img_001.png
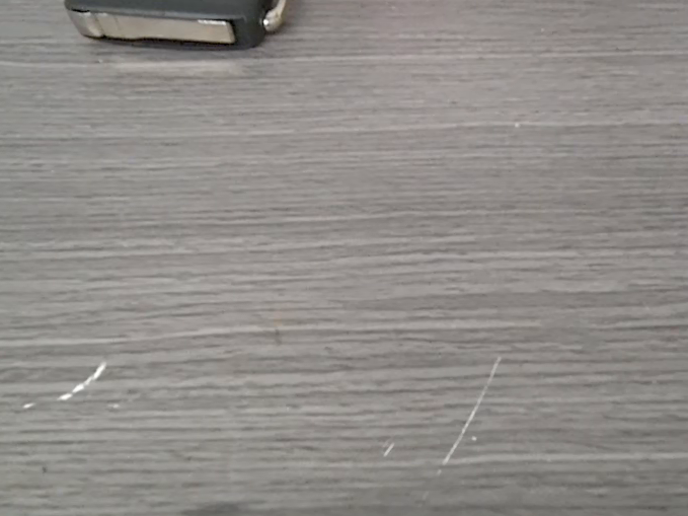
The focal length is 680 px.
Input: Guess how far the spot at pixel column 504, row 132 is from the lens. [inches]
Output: Around 8.2 inches.
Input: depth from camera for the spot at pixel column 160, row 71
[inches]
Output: Maybe 9.6 inches.
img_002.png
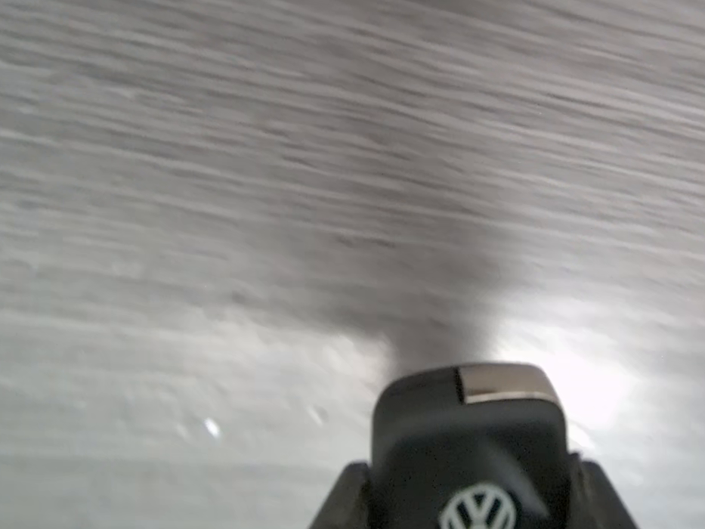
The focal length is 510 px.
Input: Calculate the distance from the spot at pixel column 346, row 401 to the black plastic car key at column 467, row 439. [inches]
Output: It comes to 2.2 inches.
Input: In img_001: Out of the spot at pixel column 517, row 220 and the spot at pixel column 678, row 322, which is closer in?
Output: Pretty sure it's the spot at pixel column 678, row 322.
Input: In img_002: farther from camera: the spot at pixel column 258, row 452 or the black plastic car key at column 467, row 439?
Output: Farther: the spot at pixel column 258, row 452
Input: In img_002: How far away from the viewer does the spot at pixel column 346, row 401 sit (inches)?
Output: Depth: 5.1 inches.
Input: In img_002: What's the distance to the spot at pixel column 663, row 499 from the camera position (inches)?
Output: The spot at pixel column 663, row 499 sits about 5.5 inches away.
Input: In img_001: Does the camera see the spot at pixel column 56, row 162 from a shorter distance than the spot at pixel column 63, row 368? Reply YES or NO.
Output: NO
